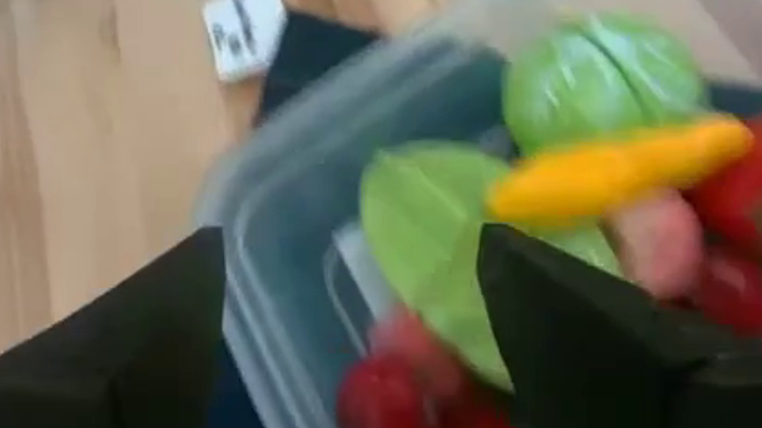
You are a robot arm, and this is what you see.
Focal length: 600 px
> I need to line up with the green leaf near <431, 243>. How far sideways, in centimeters?
From here, 2.4 cm right.
> How much further along its pointing direction must the tool tip go to reach the level of the green leaf near <431, 243>, in centimeters?
That'd be 3.8 cm.
